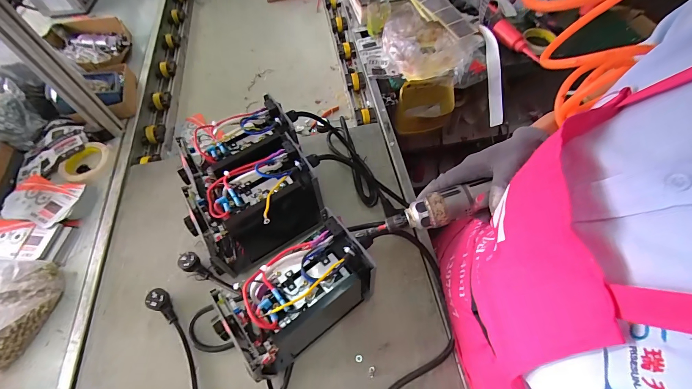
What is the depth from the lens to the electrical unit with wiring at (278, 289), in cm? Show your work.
Edges: (233, 343), (363, 246)
Real size across the line of sight ≈ 24.4 cm
Size in the image = √((363 − 233)² + (343 − 246)²) = 162 px
Focal length ≈ 310 px
Distance = focal length × real size / size in the image = 310 × 24.4 / 162 = 46.7 cm
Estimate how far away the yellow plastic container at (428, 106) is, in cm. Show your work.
Edges: (397, 106), (454, 106)
Real size across the line of sight ≈ 15.8 cm
Size in the image = 454 − 397 = 57 px
Distance = focal length × real size / size in the image = 310 × 15.8 / 57 = 85.9 cm
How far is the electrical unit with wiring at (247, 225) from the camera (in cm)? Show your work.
Edges: (187, 205), (323, 205)
Real size across the line of sight ≈ 24.2 cm
Size in the image = 323 − 187 = 136 px
Distance = focal length × real size / size in the image = 310 × 24.2 / 136 = 55.2 cm
